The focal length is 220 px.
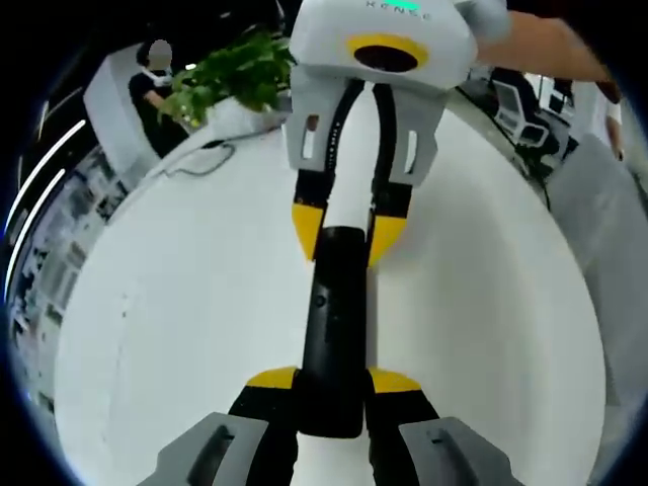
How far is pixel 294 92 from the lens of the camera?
0.303ft

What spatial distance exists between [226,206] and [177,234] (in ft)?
0.308

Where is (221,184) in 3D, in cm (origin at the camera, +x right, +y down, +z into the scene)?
(-20.1, -13.4, 32.6)

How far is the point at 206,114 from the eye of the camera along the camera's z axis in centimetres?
40.3

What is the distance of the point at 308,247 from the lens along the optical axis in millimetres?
148

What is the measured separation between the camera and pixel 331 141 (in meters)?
0.115

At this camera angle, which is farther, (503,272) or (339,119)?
(503,272)

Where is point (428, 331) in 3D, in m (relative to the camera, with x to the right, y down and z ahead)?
(0.071, 0.053, 0.143)

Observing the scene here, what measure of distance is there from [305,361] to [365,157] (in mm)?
290

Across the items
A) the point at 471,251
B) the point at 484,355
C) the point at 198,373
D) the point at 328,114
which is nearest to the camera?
the point at 328,114

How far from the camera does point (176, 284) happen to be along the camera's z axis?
0.207m

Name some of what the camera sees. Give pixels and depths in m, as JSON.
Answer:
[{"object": "remote", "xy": [335, 325], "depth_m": 0.123}]

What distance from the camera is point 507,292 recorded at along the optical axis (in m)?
0.145

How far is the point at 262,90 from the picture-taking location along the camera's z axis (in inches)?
14.00

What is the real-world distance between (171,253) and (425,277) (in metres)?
0.320

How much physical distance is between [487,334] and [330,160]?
0.172 metres

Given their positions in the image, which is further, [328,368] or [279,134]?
[279,134]

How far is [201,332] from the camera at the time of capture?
16.7cm
